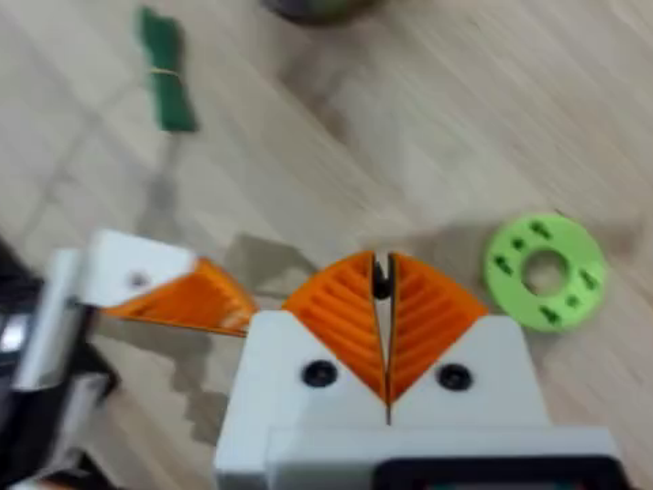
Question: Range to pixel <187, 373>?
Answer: 45.4 cm

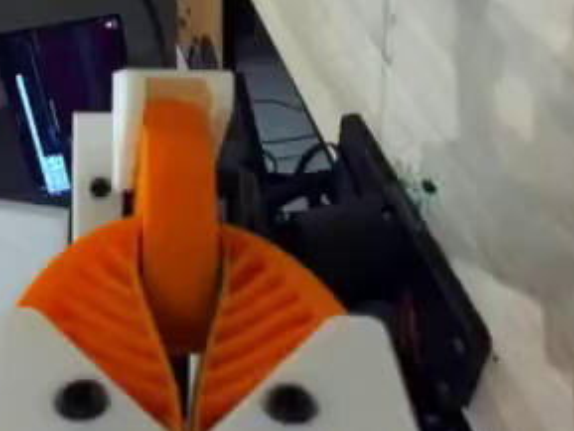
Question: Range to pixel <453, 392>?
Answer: 41.6 cm

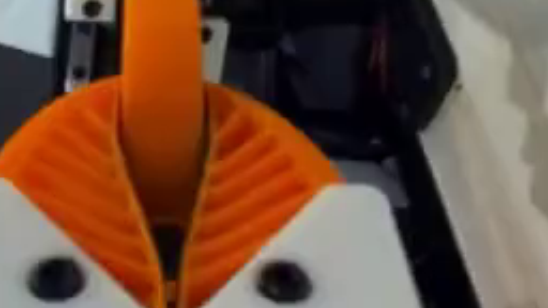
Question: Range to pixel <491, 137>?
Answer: 40.2 cm

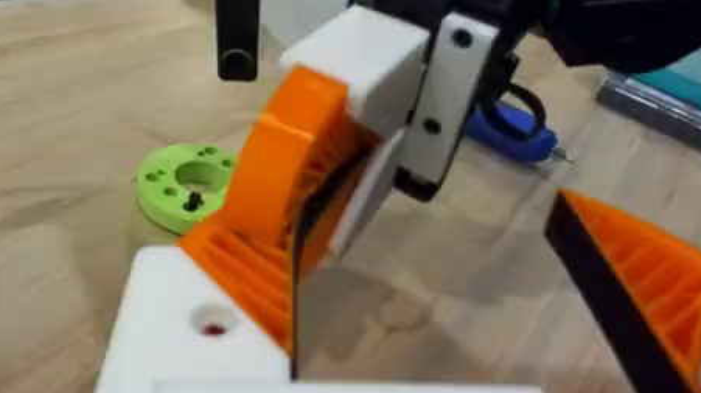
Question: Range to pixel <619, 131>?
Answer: 73.1 cm

